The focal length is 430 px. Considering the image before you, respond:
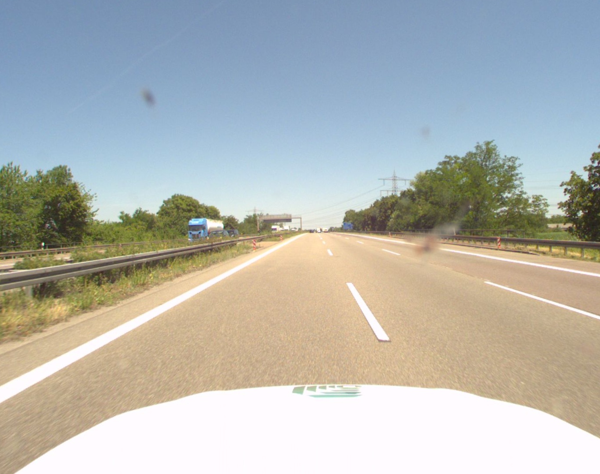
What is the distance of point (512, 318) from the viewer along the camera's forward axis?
6796 millimetres

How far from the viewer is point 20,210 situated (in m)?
47.9

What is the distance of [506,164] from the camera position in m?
58.7

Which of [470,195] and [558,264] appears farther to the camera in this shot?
[470,195]

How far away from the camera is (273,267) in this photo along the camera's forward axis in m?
16.6

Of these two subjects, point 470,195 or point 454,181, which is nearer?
point 470,195

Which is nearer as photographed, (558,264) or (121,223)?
(558,264)

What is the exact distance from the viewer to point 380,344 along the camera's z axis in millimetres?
5513

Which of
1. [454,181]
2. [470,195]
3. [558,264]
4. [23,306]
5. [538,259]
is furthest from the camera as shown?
[454,181]

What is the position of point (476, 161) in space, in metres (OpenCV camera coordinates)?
(23.91, -10.03, 56.23)

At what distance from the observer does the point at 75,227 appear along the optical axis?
53131 mm

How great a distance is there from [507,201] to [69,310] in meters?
59.2

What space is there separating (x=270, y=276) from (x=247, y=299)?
4.45 metres

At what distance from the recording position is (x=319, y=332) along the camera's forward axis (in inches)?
245

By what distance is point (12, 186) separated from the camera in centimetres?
4728

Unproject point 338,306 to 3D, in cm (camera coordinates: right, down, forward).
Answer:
(77, 130, 815)

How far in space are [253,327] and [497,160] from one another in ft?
192

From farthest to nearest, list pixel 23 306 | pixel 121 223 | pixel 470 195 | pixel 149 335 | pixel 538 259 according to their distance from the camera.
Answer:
pixel 121 223, pixel 470 195, pixel 538 259, pixel 23 306, pixel 149 335

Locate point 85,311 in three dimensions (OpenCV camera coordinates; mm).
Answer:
(-4094, 1403, 8539)

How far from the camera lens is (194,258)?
18.4 metres

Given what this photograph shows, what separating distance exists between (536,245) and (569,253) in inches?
139

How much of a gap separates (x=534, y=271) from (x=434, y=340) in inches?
377

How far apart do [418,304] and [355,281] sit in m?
3.68
